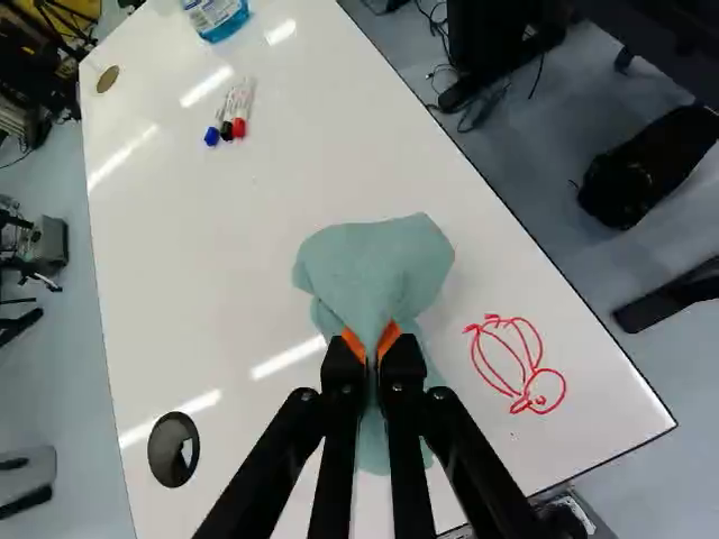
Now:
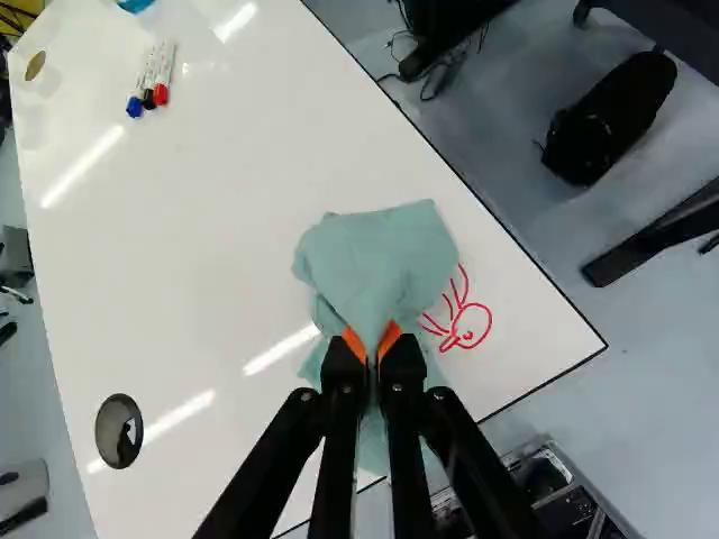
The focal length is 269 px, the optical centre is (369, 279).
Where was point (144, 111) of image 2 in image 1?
[221, 141]
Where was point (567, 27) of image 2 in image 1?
[609, 74]
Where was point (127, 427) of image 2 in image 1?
[182, 446]
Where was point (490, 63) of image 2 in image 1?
[529, 102]
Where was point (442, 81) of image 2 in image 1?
[480, 115]
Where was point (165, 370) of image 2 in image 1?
[227, 394]
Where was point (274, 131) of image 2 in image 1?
[351, 177]
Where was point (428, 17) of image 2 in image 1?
[473, 54]
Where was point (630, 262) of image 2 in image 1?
[663, 311]
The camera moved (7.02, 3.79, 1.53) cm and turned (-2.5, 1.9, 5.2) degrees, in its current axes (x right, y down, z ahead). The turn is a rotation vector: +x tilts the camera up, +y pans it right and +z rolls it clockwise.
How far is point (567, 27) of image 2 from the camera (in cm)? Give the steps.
In image 1: (609, 74)
Lens distortion: too large to triangulate
Depth by eye: about 104.3 cm
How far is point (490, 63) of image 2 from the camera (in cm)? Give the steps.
In image 1: (529, 102)
Lens distortion: small
Without the rotation = (529, 102) rotated by (2.5, -1.9, -5.2) degrees = (505, 74)
Shift in x = 505 - 490 = 15 px
Pixels from centre = 505 - 369 = 136 px
Depth = (focal length * move right - pixels from centre * move ahead) / shift = (269 * 7.02 - 136 * 1.53) / 15 = (1888.38 - 208.08) / 15 = 1680.3 / 15 = 112.0 cm
